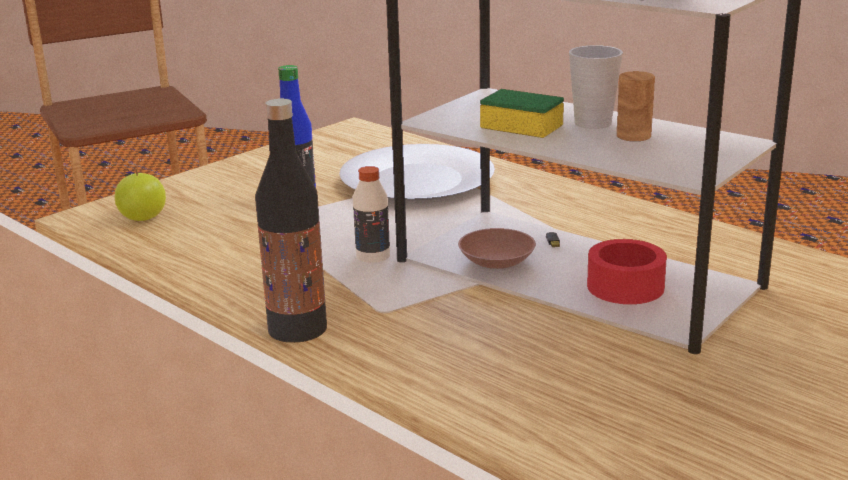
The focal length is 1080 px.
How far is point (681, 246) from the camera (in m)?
1.590
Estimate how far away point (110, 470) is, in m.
1.441
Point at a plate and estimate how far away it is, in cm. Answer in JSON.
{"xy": [421, 169], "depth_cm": 189.8}
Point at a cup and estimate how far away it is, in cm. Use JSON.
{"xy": [594, 84], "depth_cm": 140.8}
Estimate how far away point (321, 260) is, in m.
1.349
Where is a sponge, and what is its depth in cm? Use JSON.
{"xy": [522, 112], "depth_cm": 141.1}
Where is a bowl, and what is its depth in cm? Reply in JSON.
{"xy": [497, 247], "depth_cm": 157.1}
